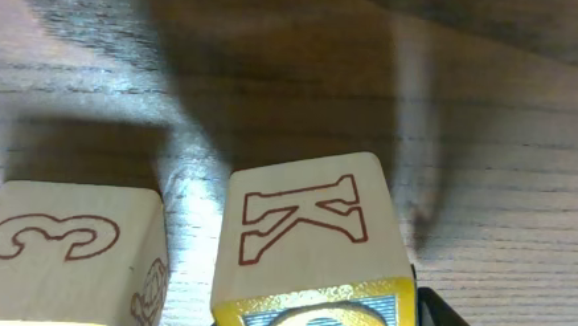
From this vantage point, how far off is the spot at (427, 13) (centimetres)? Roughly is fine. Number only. 7
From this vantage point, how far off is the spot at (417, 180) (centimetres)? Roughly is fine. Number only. 9
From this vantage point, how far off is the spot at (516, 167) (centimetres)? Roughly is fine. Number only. 9
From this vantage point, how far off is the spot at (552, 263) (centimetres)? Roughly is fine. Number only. 10
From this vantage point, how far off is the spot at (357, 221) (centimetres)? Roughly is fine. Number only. 7
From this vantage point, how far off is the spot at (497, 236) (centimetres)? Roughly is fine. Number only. 10
